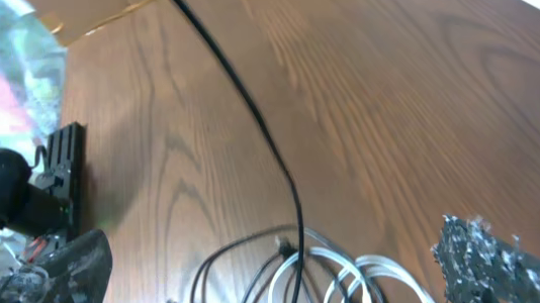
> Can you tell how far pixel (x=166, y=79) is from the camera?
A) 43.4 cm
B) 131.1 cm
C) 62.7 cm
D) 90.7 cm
C
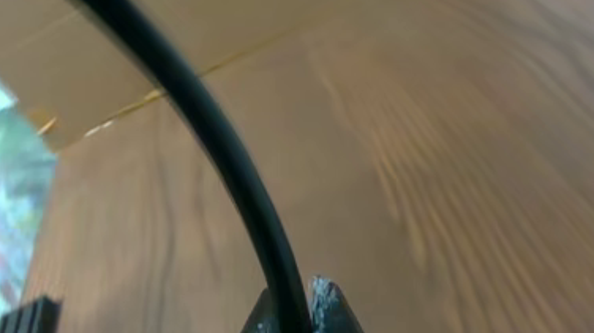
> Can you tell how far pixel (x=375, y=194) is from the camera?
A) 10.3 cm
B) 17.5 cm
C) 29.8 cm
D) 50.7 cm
D
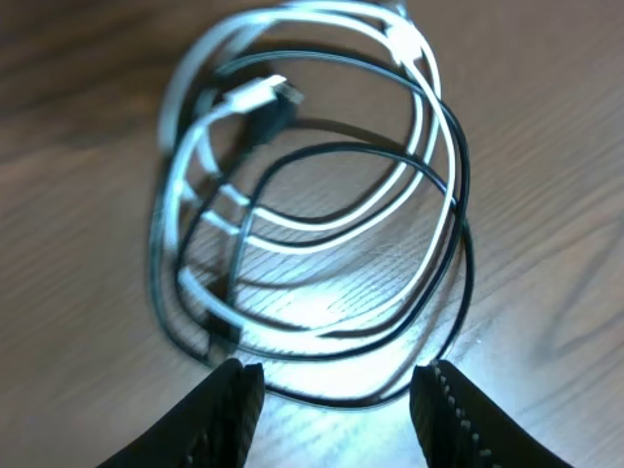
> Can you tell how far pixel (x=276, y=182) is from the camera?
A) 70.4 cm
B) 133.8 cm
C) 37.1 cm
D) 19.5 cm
D
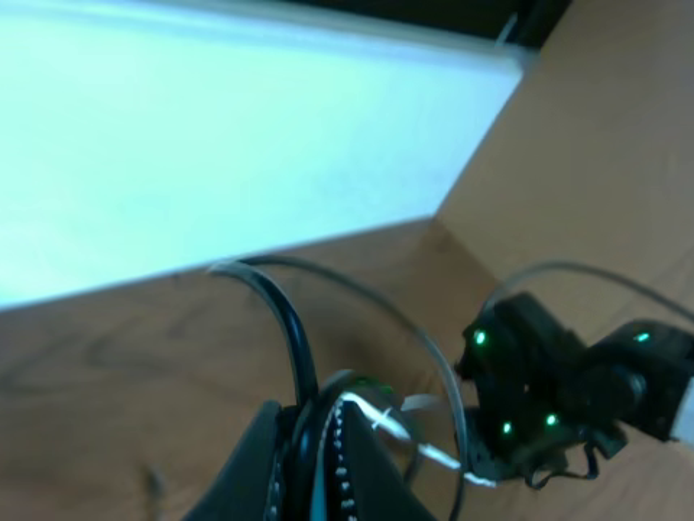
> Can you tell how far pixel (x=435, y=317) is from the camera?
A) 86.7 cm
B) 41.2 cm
A
